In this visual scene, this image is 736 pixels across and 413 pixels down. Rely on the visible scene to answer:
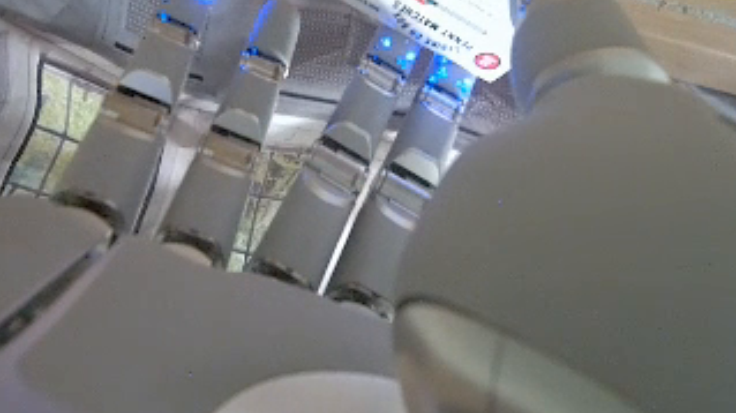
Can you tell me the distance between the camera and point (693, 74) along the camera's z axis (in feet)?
2.517

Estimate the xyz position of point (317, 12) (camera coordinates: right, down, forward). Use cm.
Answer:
(-7.1, -24.8, 68.1)

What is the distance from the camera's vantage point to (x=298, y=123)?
67.7cm

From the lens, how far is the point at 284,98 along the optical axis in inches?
26.35

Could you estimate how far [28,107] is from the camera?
607 mm

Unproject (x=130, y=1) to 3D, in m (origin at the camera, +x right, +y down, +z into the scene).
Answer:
(-0.318, -0.254, 0.634)

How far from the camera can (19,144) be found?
1.994 ft

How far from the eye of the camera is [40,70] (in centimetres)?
59.1

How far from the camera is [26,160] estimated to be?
607 mm

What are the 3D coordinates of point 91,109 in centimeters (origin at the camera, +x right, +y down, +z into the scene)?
(-35.7, -11.5, 61.6)

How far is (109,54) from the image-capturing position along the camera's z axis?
638mm

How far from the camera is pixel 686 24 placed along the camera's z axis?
55.5 centimetres
